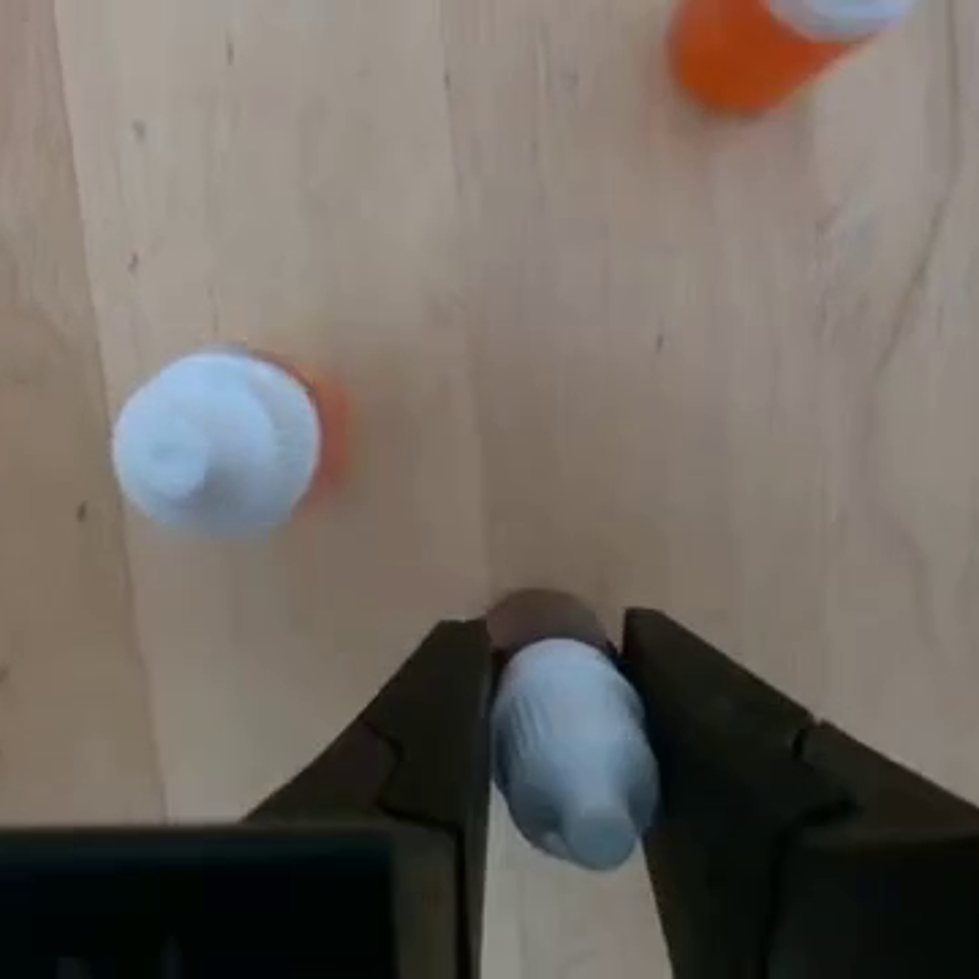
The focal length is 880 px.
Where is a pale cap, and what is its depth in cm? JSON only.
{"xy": [567, 776], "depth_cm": 7.8}
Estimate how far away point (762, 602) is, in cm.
11.4
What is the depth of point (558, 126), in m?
0.11
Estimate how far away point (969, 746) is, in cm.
11.9
